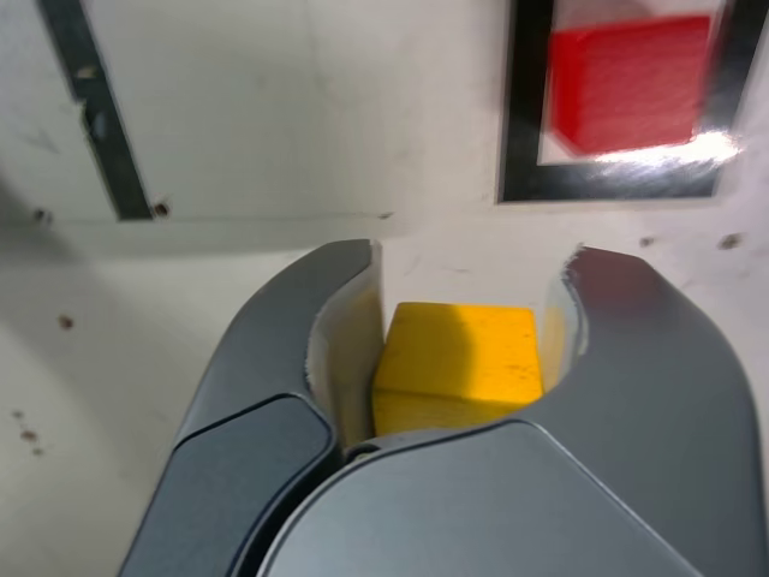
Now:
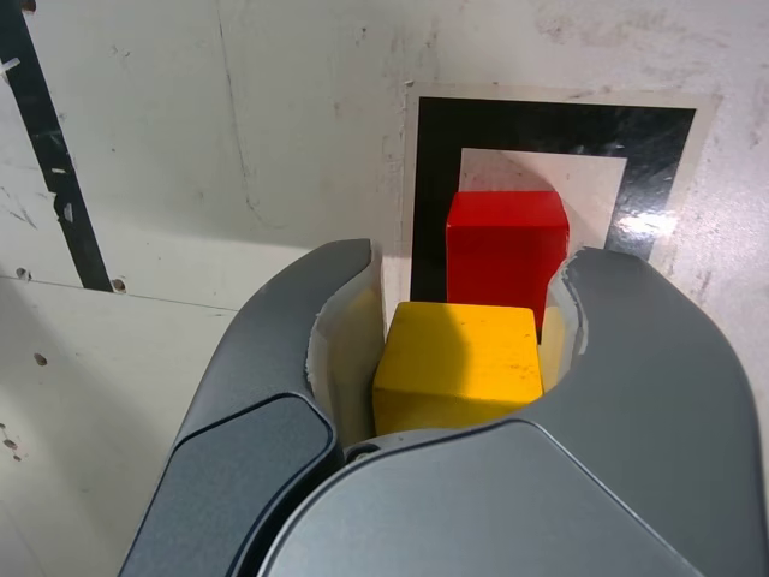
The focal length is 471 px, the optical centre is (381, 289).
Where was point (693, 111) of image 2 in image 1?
out of view
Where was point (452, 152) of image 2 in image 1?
out of view
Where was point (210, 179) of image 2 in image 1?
[274, 58]
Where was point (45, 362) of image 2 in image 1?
[70, 324]
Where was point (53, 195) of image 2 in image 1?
[79, 107]
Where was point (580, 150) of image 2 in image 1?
out of view
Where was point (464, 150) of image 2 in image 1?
out of view
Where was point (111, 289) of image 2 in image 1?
[151, 217]
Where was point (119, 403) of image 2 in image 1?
[162, 357]
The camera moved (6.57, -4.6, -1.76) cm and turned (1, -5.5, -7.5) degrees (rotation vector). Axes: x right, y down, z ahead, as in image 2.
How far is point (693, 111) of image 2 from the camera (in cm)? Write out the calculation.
In image 1: out of view, so can't triangulate
Estimated depth ≈ 16.1 cm
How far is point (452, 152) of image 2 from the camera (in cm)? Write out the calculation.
In image 1: out of view, so can't triangulate
Estimated depth ≈ 18.6 cm
